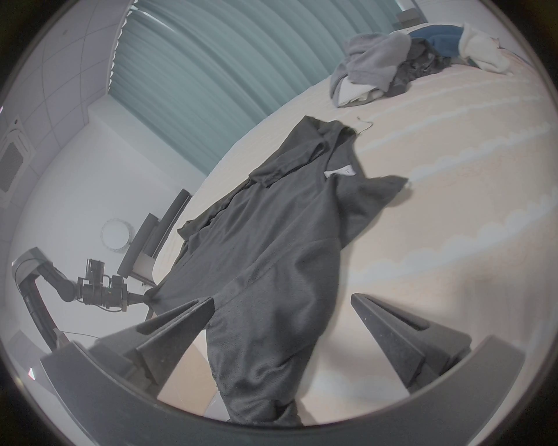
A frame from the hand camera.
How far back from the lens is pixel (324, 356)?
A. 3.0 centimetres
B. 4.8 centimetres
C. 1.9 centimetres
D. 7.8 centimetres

D

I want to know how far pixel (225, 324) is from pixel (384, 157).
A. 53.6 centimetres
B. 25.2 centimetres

B

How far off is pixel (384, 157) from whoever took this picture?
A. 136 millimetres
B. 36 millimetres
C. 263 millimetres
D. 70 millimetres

A

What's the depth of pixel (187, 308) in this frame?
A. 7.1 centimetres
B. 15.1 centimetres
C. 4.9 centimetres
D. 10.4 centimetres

A

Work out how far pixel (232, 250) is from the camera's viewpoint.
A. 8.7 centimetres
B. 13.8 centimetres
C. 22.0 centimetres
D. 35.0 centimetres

C

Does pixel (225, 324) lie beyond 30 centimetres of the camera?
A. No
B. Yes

A

